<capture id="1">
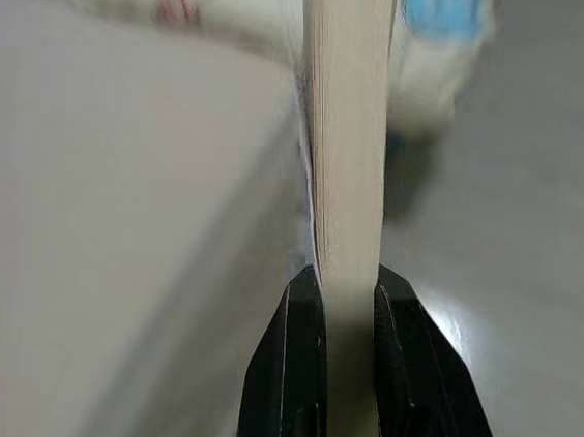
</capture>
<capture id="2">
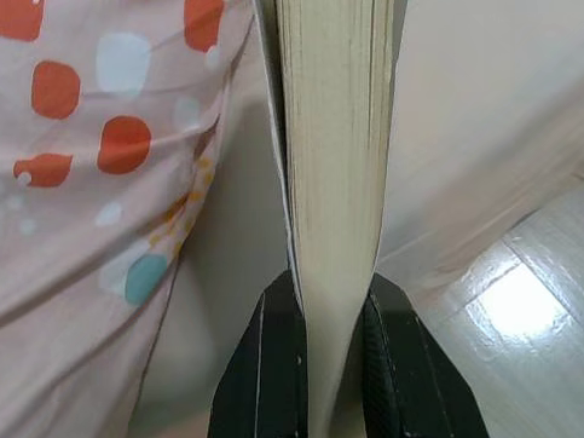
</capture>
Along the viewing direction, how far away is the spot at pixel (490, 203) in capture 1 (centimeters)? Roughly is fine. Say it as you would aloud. Eighty-two centimetres.
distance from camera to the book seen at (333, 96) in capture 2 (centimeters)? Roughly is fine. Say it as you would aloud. Eight centimetres.
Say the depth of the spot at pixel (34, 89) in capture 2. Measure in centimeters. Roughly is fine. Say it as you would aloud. Nineteen centimetres.
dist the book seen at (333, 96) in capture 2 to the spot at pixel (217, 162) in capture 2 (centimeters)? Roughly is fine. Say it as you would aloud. Fifteen centimetres.
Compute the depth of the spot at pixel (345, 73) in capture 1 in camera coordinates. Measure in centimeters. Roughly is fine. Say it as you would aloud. Eight centimetres.
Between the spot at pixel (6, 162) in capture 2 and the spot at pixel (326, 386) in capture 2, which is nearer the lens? The spot at pixel (326, 386) in capture 2.
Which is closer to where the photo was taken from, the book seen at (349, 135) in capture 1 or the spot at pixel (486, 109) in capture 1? The book seen at (349, 135) in capture 1.
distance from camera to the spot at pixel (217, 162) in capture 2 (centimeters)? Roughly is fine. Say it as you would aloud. Twenty-two centimetres.
